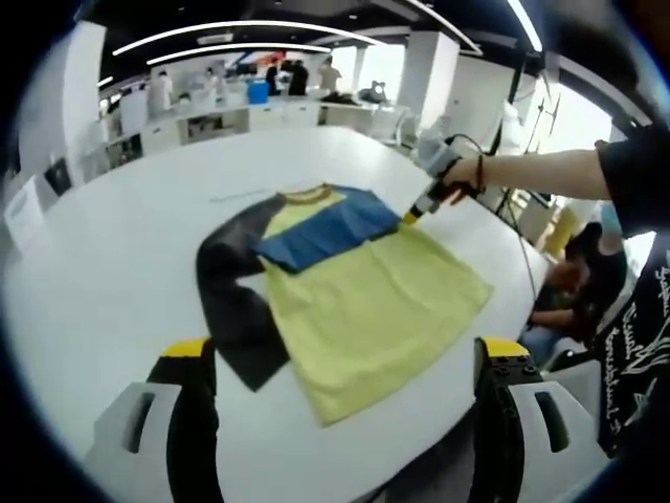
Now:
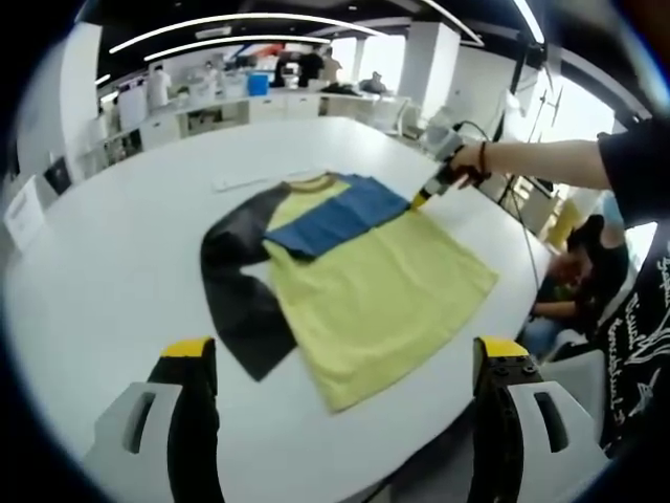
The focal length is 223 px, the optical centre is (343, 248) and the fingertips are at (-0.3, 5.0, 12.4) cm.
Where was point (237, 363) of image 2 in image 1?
[235, 374]
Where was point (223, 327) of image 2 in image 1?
[220, 338]
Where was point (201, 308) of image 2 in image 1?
[197, 318]
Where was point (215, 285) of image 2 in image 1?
[211, 296]
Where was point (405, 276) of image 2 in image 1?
[399, 289]
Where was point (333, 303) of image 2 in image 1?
[326, 316]
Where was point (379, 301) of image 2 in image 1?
[371, 314]
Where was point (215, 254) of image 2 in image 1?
[210, 264]
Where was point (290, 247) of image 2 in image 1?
[277, 260]
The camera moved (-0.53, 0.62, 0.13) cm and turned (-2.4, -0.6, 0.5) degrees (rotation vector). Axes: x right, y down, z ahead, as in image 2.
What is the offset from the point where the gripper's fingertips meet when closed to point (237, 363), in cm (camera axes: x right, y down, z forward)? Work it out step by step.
In image 1: (235, 374)
Lens distortion: too large to triangulate
Depth by eye ≈ 20.1 cm
Right of the camera ≈ -11.6 cm
Down from the camera ≈ 12.6 cm
Offset = (right, down, depth) − fingertips = (-11.6, 12.6, 20.1) − (-0.3, 5.0, 12.4) = (-11.3, 7.6, 7.7) cm
If I closed now, would that point be between the fingertips? no
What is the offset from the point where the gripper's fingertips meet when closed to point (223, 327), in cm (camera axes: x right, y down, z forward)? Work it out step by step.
In image 1: (220, 338)
Lens distortion: too large to triangulate
Depth by eye ≈ 22.8 cm
Right of the camera ≈ -14.4 cm
Down from the camera ≈ 9.5 cm
Offset = (right, down, depth) − fingertips = (-14.4, 9.5, 22.8) − (-0.3, 5.0, 12.4) = (-14.1, 4.5, 10.4) cm
If I closed now, would that point be between the fingertips? no
